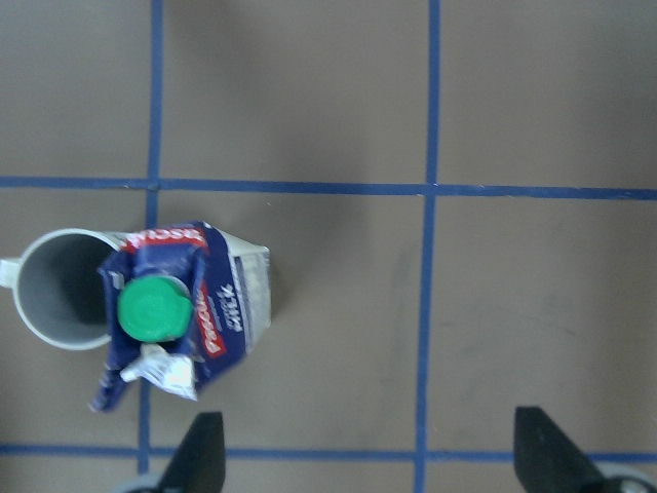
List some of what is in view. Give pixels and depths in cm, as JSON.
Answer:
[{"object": "milk", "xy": [185, 313], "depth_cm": 22.3}]

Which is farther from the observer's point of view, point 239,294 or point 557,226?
point 557,226

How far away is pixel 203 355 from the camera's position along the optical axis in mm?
241

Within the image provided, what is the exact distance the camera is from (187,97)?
0.42 metres

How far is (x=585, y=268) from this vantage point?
1.387 ft

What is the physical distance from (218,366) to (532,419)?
0.570ft

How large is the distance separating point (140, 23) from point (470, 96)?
0.30m

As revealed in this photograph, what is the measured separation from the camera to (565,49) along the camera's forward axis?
0.42 metres

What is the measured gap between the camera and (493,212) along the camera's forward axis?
16.57 inches

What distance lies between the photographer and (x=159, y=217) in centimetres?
41.8

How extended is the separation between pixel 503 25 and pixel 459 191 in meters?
0.15

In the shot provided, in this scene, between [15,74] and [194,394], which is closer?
[194,394]

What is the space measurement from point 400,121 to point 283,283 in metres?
0.18

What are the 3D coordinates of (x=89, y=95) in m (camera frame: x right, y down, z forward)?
(-0.215, -0.130, 0.415)

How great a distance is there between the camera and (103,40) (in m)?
0.41

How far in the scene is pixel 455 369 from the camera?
42.3 centimetres

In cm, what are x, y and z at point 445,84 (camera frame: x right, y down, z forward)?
(9.7, -14.0, 41.8)

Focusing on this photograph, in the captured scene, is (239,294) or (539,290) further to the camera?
(539,290)
